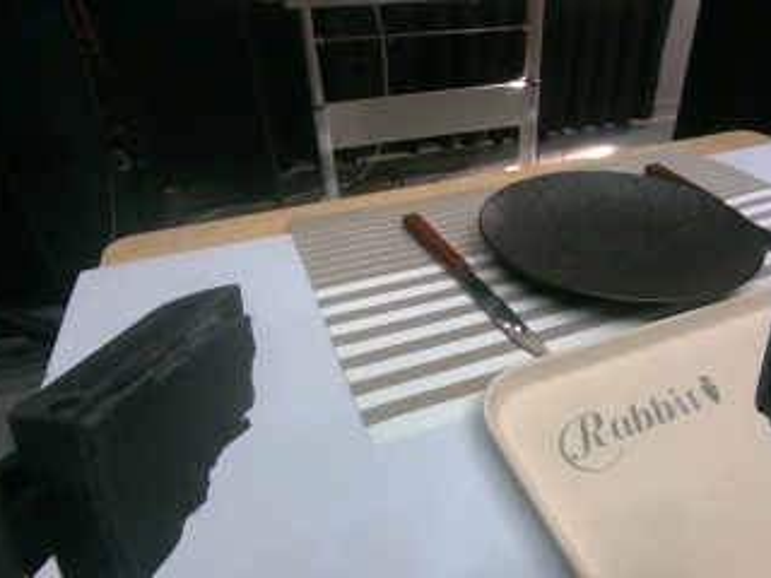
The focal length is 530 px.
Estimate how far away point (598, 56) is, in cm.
242.4
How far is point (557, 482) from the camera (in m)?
0.234
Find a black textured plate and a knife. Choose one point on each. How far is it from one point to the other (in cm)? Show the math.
Black textured plate: pixel (613, 234), depth ~ 41.5 cm
Knife: pixel (502, 316), depth ~ 33.7 cm
Offset across the image ~ 11.3 cm
Depth offset = 41.5 - 33.7 = 7.8 cm
Straight-line distance = sqrt(offset across the image**2 + depth offset**2) = sqrt(11.3**2 + 7.8**2) = 13.7 cm
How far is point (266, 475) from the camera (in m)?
0.243
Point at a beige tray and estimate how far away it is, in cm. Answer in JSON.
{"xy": [695, 499], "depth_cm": 22.6}
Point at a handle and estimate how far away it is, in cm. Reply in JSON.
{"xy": [418, 227], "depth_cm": 42.6}
